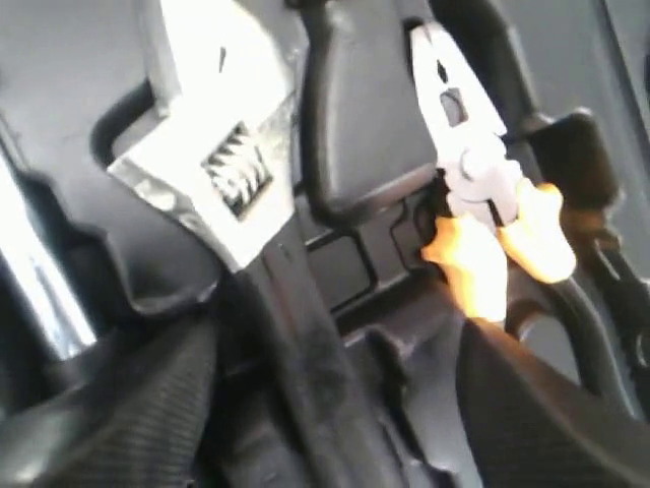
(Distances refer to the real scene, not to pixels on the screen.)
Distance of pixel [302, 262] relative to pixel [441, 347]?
The distance is about 4.5 cm.

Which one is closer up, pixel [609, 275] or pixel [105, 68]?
I'd say pixel [105, 68].

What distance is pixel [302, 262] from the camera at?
About 12.3 cm from the camera.

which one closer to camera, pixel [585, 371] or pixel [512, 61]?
Going with pixel [512, 61].

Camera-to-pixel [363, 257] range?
It's 14.5 cm away.

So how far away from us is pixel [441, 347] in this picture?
It's 13.5 cm away.

